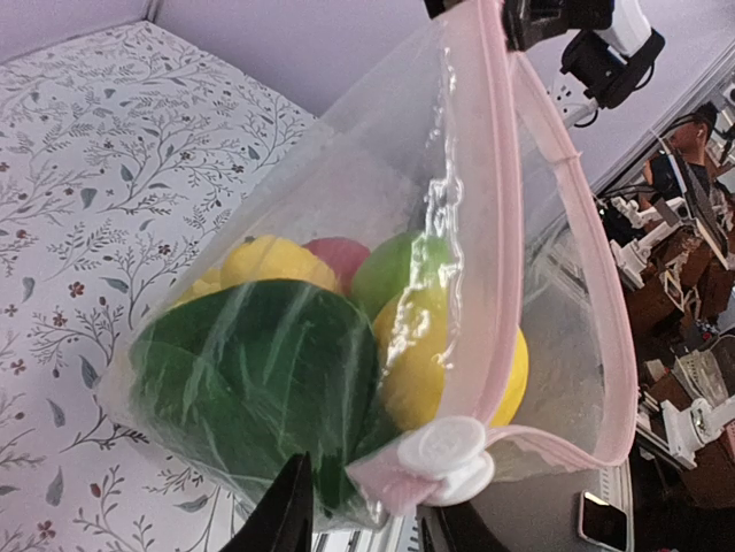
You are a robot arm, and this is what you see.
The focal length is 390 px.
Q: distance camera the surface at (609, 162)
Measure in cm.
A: about 65 cm
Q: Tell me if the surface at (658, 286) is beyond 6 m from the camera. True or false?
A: false
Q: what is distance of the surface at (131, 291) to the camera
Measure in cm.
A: about 33 cm
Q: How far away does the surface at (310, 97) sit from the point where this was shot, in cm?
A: about 74 cm
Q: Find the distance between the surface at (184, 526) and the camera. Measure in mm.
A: about 234 mm
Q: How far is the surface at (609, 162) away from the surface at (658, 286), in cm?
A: about 312 cm
